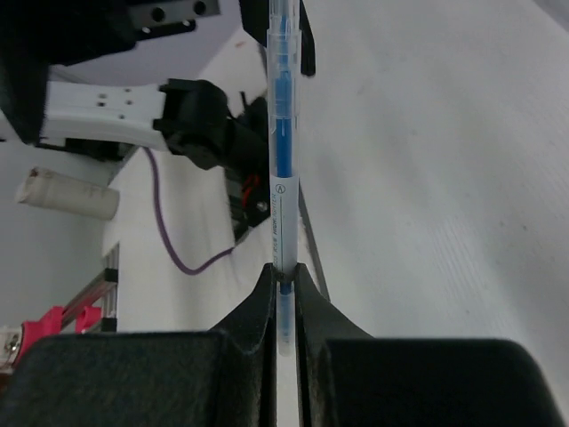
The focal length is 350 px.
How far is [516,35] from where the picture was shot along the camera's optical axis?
296mm

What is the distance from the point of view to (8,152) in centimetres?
206.0

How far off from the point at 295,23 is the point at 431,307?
25.8 cm

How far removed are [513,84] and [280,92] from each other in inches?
10.68

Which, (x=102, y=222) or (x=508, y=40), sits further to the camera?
(x=102, y=222)

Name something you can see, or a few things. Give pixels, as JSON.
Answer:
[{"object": "clear pen", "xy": [281, 133]}]

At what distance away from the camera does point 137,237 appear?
2.400ft

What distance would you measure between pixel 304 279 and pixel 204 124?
30.3 centimetres

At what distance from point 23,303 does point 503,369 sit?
2471mm

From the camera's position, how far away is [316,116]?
1.461ft

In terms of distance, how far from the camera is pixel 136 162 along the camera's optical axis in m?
0.83

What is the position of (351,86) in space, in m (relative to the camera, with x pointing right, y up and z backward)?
(0.071, 0.157, -0.414)

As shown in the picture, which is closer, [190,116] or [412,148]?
[412,148]

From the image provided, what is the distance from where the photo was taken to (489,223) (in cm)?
27.5

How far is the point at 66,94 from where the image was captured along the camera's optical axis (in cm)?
35.5

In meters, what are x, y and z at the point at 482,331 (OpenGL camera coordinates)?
(0.143, -0.084, -0.260)

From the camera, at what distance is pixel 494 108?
29.4cm

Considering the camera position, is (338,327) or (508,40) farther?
(508,40)
